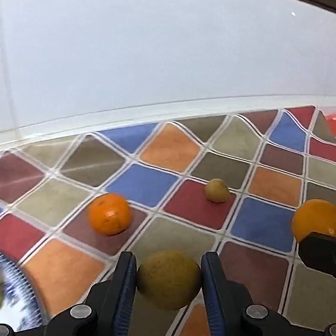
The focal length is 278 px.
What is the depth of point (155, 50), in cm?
33.8
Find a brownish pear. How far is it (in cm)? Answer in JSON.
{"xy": [168, 279], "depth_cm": 10.9}
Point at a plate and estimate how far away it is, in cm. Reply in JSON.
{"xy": [22, 285], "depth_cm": 20.0}
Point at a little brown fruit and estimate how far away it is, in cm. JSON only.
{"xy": [217, 191], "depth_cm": 30.2}
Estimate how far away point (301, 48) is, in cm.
42.1
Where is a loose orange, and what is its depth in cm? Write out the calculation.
Location: (109, 213)
Opposite edges: (90, 226), (129, 204)
Apparent size = √((129 - 90)² + (226 - 204)²) = 45 px
Actual size ≈ 4.3 cm
Distance = focal length · actual size / apparent size = 278 · 4.3 / 45 = 26.6 cm
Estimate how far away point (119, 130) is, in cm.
35.7
